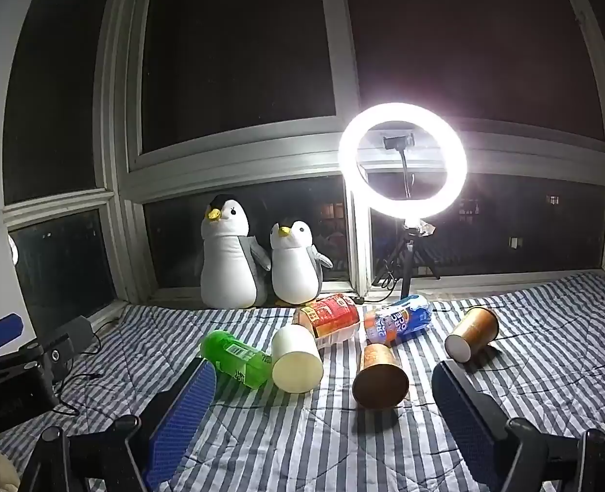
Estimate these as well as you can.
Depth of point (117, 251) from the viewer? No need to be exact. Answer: 0.85 meters, roughly.
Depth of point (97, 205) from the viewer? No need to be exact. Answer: 0.78 meters, roughly.
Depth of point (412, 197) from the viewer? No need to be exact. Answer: 0.63 meters, roughly.
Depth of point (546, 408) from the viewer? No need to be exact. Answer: 0.26 meters, roughly.
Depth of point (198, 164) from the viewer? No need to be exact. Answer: 0.78 meters, roughly.
